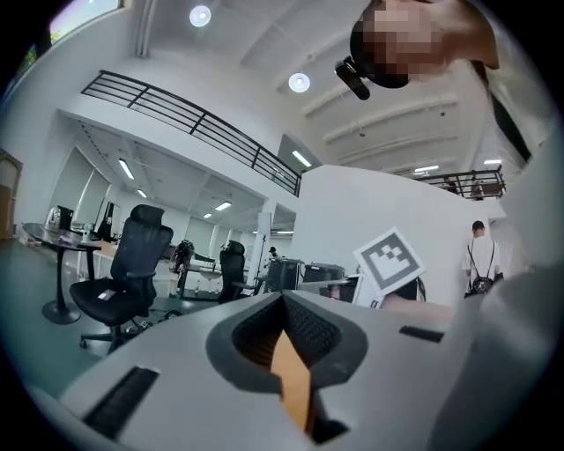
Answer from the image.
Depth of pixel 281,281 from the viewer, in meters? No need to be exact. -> 2.36m
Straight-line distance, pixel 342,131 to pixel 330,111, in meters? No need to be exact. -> 1.01m
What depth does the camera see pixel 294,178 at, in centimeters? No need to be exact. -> 419cm
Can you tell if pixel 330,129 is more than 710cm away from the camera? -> No
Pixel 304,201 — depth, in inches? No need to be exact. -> 148in
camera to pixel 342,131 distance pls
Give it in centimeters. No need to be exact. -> 463cm
